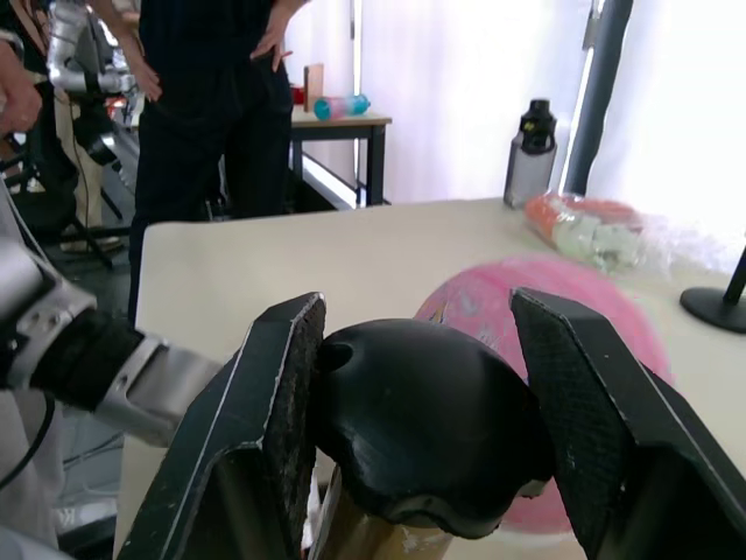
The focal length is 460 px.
How wide should I open the fingers to get around the T-handle @ (424, 425)?
0.041 m
How far from the camera would you say the T-handle @ (424, 425) is?
0.070 m
